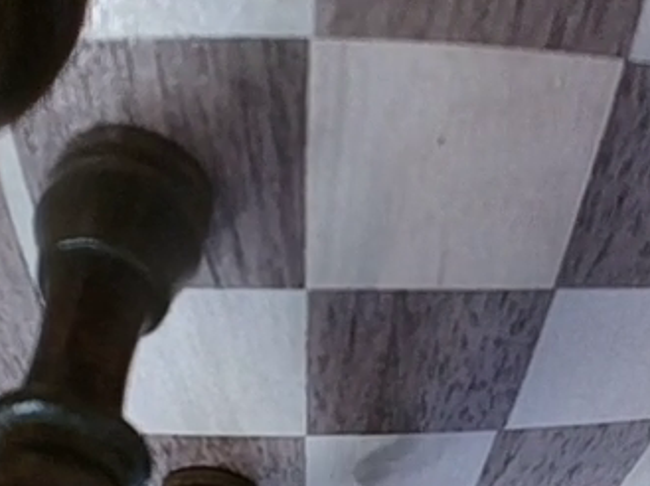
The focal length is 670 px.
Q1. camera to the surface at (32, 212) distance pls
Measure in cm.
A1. Approx. 6.8 centimetres

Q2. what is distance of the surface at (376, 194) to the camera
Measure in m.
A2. Approx. 0.068 metres

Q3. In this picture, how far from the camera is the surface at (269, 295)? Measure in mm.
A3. Approx. 77 millimetres

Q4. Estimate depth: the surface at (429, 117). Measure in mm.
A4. Approx. 62 millimetres

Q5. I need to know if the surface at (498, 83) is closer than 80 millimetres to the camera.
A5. Yes

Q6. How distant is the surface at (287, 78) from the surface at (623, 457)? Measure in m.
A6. Approx. 0.090 metres

